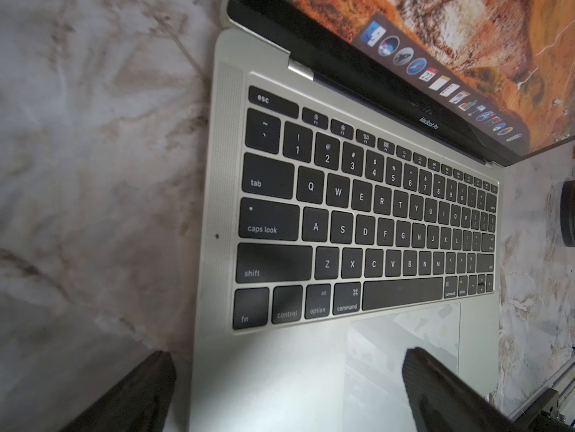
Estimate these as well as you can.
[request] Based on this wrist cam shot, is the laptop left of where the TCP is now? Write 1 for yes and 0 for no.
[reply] 0
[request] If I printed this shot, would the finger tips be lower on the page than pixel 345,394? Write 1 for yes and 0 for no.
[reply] 0
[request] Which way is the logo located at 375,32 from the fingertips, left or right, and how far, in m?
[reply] 0.040 right
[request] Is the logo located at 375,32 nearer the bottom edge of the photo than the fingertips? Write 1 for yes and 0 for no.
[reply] 0
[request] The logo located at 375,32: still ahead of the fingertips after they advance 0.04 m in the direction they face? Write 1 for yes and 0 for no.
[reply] 1
